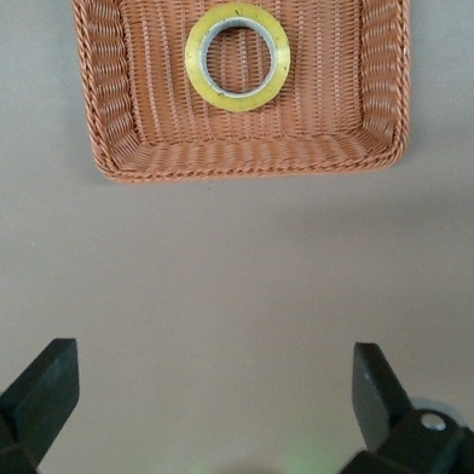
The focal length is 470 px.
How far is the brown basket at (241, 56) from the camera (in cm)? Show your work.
True size ~ 34.5 cm
Edges: (81, 65), (408, 47)
Size in pixels = sqrt((408 - 81)**2 + (65 - 47)**2) = 327 px
Distance = focal length * true size / size in pixels = 470 * 34.5 / 327 = 49.6 cm
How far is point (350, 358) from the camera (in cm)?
63.5
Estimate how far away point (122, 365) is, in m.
0.639
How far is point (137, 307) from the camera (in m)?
0.621
